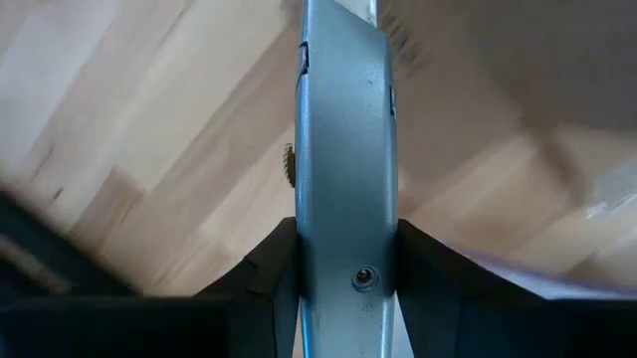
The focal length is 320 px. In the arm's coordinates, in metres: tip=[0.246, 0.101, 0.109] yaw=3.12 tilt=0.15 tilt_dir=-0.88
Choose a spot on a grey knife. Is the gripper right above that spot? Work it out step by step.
Grey knife: pixel (342, 170)
Going straight down, the gripper lands at: (348, 234)
Offset right in the picture ≈ -0.003 m
Offset up in the picture ≈ 0.025 m
Picture right, in the arm's axes = (cos(yaw), sin(yaw)) = (cos(3.12), sin(3.12)) = (-1.000, 0.022)
Picture up, in the arm's axes = (-sin(yaw), cos(yaw)) = (-0.022, -1.000)
Move = offset right × picture right + offset up × picture up = -0.003 × (-1.000, 0.022) + 0.025 × (-0.022, -1.000) = (0.002, -0.025) m
Target = tip + move = (0.246, 0.101) + (0.002, -0.025) = (0.248, 0.076) m
Distance to move = √(0.002² + (-0.025)²) = 0.025 m
Lined up (within 0.02 m)? 0.025 ≥ 0.02, so no
